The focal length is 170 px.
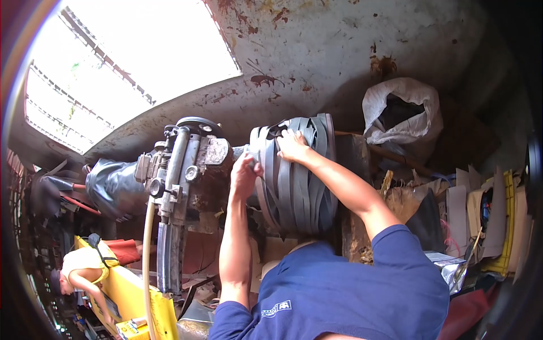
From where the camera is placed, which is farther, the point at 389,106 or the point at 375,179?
the point at 375,179

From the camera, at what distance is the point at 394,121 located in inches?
25.96

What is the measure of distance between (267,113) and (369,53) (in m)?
0.723

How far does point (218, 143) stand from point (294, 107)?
2.044ft

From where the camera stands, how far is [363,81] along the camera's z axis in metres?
0.762

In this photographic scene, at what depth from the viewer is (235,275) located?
1.103 feet

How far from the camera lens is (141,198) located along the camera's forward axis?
3.146 feet

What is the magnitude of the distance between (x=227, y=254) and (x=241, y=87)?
2.552 feet

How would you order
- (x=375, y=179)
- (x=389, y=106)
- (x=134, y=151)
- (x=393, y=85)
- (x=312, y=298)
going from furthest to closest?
1. (x=134, y=151)
2. (x=375, y=179)
3. (x=389, y=106)
4. (x=393, y=85)
5. (x=312, y=298)

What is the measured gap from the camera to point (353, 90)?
861mm

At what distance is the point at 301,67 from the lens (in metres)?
0.692

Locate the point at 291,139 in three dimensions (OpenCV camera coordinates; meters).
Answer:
(0.052, -0.104, 0.507)

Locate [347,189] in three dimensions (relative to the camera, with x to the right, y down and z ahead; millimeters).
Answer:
(158, 32, 354)

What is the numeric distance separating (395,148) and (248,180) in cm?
94.6

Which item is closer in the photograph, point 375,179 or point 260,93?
point 260,93

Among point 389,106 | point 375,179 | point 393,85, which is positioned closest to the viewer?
point 393,85

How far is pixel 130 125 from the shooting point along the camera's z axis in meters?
0.986

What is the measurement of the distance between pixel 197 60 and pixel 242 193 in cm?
85.8

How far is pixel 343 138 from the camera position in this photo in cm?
65.4

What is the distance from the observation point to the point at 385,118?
67.3 centimetres

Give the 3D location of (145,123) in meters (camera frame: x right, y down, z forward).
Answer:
(-0.989, -0.389, 1.028)

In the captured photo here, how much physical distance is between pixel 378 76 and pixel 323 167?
0.742 m
